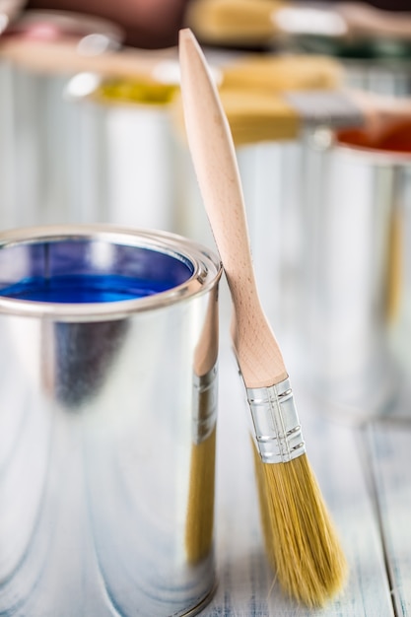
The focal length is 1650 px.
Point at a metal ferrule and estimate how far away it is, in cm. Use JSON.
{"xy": [276, 423], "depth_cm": 56.4}
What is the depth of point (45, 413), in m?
0.55
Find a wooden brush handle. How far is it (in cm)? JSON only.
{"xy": [227, 215], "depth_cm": 55.8}
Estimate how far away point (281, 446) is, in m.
0.57
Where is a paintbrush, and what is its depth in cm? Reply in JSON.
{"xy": [258, 360], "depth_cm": 56.6}
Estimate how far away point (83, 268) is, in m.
0.61
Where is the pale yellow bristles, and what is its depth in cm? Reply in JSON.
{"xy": [299, 531], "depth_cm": 57.6}
